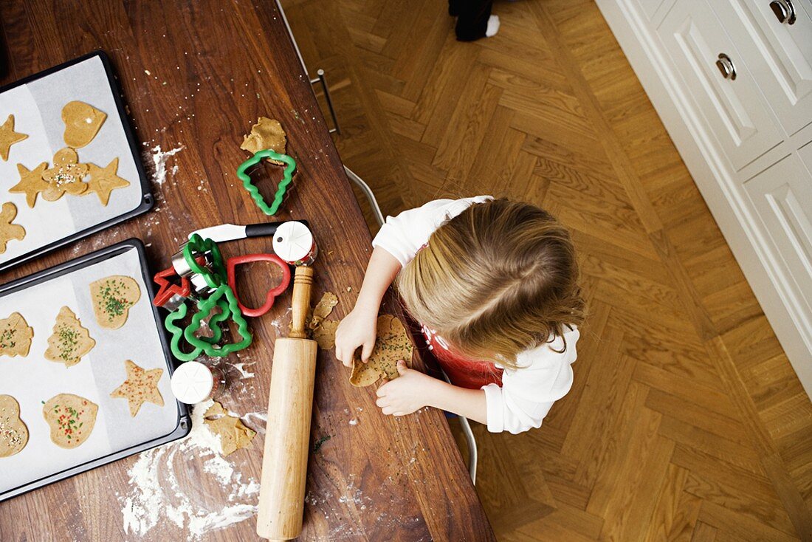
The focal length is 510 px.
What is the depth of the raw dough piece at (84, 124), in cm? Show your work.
Endpoints: (77, 100), (77, 149)
True span ≈ 8.3 cm
Apparent span = 149 − 100 = 49 px
Distance from the camera = focal length × true span / apparent span = 510 × 8.3 / 49 = 86.4 cm
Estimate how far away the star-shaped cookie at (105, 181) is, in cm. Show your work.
Endpoints: (116, 158), (103, 205)
True span ≈ 8.2 cm
Apparent span = √((116 − 103)² + (205 − 158)²) = 49 px
Distance from the camera = focal length × true span / apparent span = 510 × 8.2 / 49 = 85.3 cm
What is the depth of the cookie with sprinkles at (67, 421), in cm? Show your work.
Endpoints: (42, 411), (98, 411)
True span ≈ 8.3 cm
Apparent span = 98 − 42 = 56 px
Distance from the camera = focal length × true span / apparent span = 510 × 8.3 / 56 = 75.6 cm
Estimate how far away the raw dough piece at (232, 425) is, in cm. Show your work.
Endpoints: (206, 408), (249, 445)
True span ≈ 8.3 cm
Apparent span = √((249 − 206)² + (445 − 408)²) = 57 px
Distance from the camera = focal length × true span / apparent span = 510 × 8.3 / 57 = 74.3 cm
